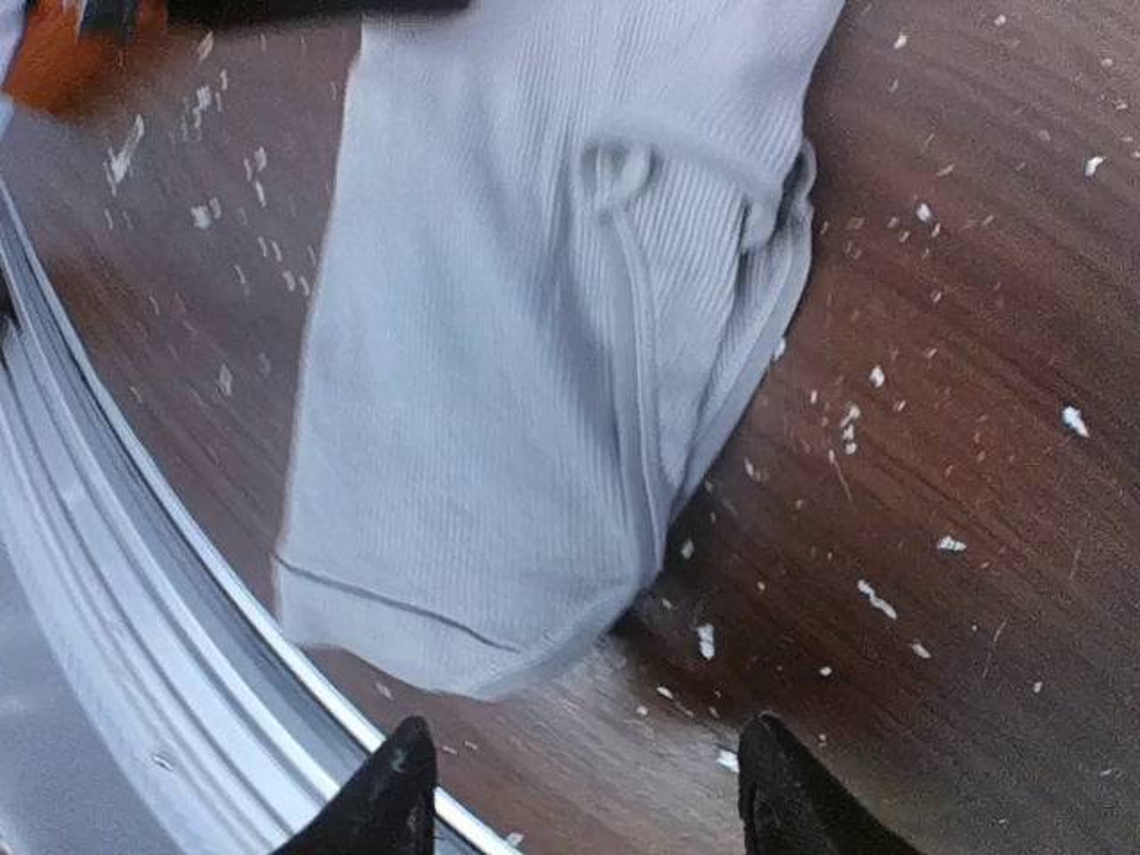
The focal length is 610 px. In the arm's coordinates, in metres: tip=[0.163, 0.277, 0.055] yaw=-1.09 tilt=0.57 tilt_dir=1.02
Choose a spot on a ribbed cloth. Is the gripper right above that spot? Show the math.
Ribbed cloth: at (567, 241)
Where the gripper would land: (650, 662)
Gap right in the image ≈ -0.014 m
Gap up in the image ≈ 0.101 m
Image right, in the arm's axes = (cos(yaw), sin(yaw)) = (cos(-1.09), sin(-1.09)) = (0.462, -0.887)
Image up, in the arm's axes = (-sin(yaw), cos(yaw)) = (0.887, 0.462)
Move = gap right × image right + gap up × image up = -0.014 × (0.462, -0.887) + 0.101 × (0.887, 0.462) = (0.083, 0.059) m
Target = tip + move = (0.163, 0.277) + (0.083, 0.059) = (0.246, 0.336) m
Distance to move = √(0.083² + 0.059²) = 0.102 m
Lined up (within 0.02 m)? 0.102 ≥ 0.02, so no
